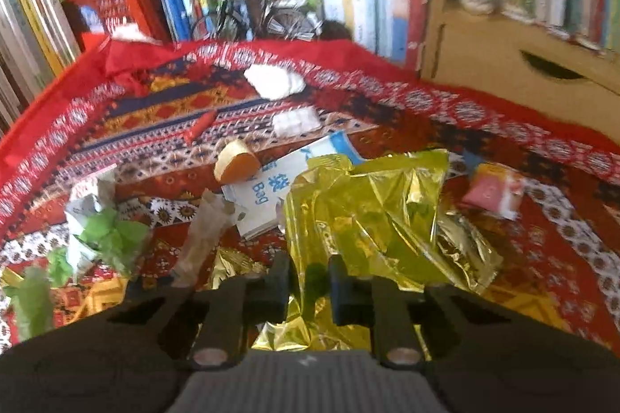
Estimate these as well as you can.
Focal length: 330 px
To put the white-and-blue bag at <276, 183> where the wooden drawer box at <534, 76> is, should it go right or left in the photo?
right

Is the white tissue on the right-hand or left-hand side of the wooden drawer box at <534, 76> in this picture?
left

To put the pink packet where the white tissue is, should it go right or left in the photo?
left

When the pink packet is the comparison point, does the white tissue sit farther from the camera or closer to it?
farther

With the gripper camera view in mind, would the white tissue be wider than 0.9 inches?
yes

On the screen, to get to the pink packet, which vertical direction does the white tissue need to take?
down

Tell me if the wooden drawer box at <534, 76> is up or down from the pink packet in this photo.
up

